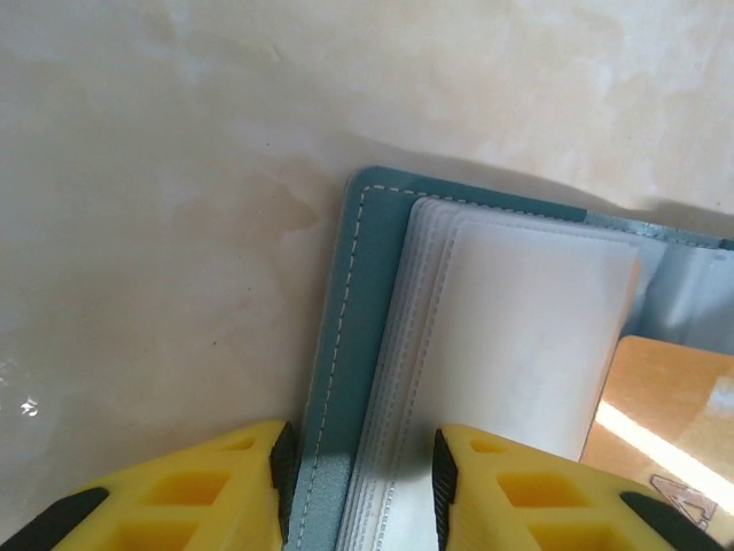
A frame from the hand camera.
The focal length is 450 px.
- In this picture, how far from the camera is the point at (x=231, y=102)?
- 7.3 centimeters.
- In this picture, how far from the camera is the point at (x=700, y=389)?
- 10.4 centimeters.
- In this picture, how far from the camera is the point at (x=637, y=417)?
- 10.9 centimeters.
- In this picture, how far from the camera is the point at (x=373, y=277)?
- 8.5 centimeters.
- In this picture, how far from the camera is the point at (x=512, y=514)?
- 5.8 centimeters.
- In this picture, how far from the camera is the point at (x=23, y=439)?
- 7.6 centimeters.
